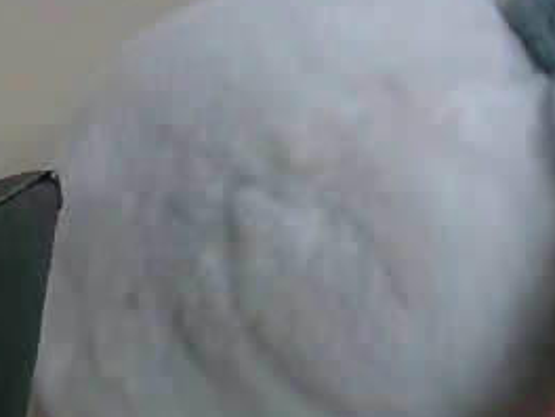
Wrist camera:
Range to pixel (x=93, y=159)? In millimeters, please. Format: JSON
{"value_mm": 110}
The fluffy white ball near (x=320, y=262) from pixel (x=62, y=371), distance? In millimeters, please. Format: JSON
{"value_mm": 38}
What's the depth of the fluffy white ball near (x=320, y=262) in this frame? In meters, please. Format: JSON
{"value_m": 0.09}
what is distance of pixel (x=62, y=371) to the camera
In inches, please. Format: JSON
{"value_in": 4}
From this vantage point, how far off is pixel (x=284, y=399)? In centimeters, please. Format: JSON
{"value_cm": 9}
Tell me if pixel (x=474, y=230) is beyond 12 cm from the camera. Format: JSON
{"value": false}
